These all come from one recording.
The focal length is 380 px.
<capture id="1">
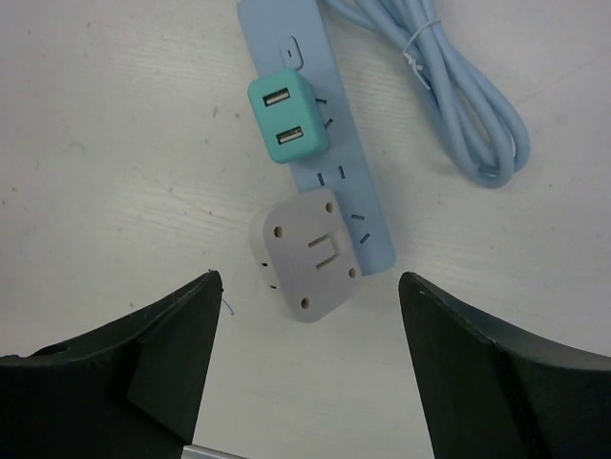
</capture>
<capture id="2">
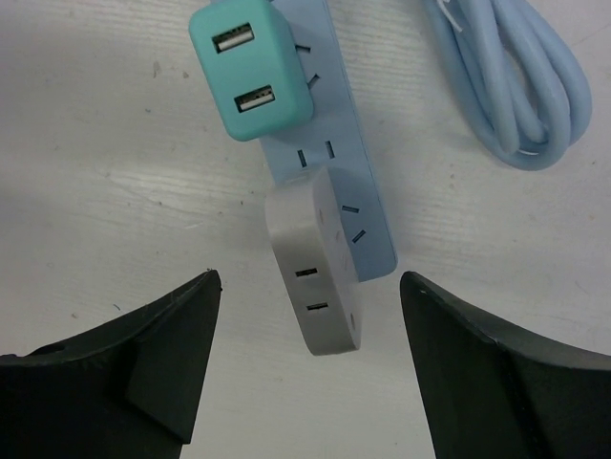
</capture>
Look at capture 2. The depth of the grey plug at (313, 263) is twelve centimetres.
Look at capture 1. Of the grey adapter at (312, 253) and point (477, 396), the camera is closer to point (477, 396).
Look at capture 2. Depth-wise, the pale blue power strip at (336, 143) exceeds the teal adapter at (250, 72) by five centimetres.
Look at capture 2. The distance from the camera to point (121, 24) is eighteen centimetres.
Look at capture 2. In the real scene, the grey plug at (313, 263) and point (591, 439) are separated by eight centimetres, point to point.
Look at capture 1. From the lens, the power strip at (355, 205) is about twenty-two centimetres away.
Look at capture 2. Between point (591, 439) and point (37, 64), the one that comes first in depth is point (591, 439).
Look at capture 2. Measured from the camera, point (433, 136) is eighteen centimetres away.
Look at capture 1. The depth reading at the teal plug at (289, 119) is seventeen centimetres.
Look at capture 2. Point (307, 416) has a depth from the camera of twenty-five centimetres.
